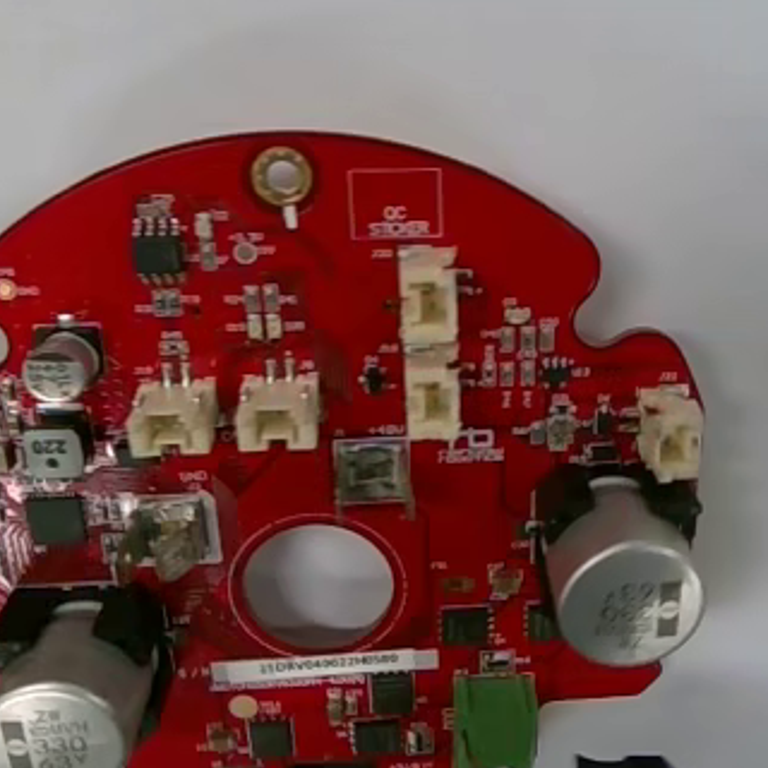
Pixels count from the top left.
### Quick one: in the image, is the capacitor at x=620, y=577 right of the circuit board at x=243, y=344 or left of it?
right

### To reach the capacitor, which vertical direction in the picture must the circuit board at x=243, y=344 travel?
down

